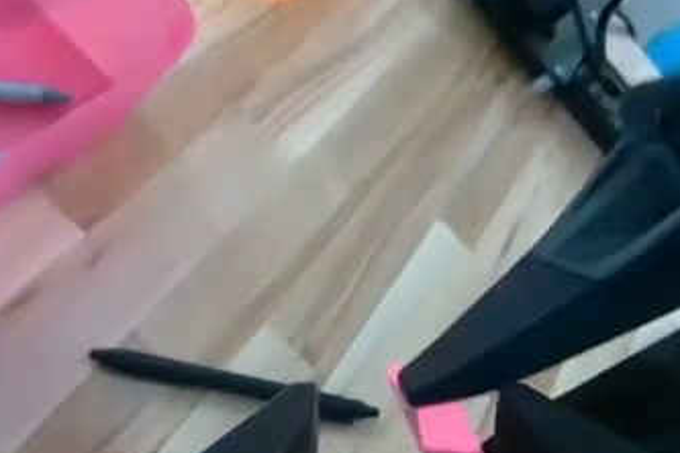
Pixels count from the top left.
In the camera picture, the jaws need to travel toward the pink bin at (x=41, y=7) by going up.
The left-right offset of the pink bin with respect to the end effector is 16.4 cm left.
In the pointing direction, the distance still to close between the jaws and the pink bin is 24.9 cm.
